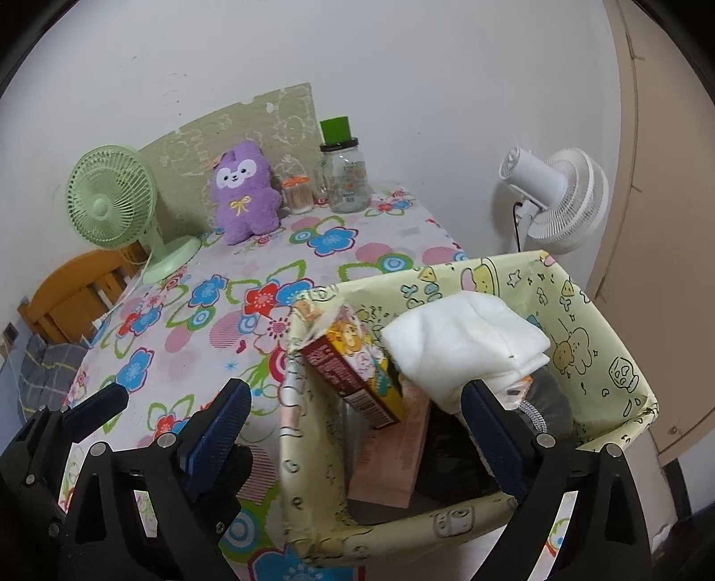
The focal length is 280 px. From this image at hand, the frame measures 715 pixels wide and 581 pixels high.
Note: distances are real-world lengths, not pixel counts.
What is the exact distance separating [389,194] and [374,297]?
443mm

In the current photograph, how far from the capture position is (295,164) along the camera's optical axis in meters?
0.563

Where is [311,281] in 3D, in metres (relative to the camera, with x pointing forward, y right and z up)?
(0.365, -0.058, 0.034)

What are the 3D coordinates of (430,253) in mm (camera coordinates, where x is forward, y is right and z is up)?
(368, 103, 73)

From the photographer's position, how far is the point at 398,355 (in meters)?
0.153

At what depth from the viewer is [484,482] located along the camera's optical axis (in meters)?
0.119

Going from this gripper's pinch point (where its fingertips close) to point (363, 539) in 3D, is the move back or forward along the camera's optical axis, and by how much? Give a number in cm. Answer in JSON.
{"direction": "back", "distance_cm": 5.6}

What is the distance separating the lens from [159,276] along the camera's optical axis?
479 mm

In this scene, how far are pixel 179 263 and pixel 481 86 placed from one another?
0.827 meters

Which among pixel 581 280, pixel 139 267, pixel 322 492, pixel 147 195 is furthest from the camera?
pixel 581 280

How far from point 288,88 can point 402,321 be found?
582 mm

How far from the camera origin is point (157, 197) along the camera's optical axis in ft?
1.734

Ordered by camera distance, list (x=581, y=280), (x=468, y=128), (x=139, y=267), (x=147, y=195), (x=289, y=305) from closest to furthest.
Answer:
(x=289, y=305), (x=147, y=195), (x=468, y=128), (x=139, y=267), (x=581, y=280)

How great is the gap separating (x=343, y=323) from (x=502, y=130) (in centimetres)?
73.1

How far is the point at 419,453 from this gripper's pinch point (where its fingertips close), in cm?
6.5

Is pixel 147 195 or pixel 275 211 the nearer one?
pixel 147 195

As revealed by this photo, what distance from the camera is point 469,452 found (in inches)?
5.34

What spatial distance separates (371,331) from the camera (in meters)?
0.204

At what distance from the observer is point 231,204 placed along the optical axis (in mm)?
475

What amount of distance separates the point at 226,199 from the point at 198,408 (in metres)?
0.406

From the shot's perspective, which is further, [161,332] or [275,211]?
[275,211]

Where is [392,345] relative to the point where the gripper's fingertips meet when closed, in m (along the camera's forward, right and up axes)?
(0.027, 0.020, 0.014)

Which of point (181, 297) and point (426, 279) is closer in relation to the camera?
point (426, 279)

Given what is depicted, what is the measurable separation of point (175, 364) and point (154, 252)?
1.175 feet

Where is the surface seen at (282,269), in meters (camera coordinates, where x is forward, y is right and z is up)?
(0.404, -0.110, 0.056)

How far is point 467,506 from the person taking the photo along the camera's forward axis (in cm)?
8.3

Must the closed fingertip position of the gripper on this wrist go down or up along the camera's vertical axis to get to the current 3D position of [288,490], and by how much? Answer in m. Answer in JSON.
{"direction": "down", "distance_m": 0.039}
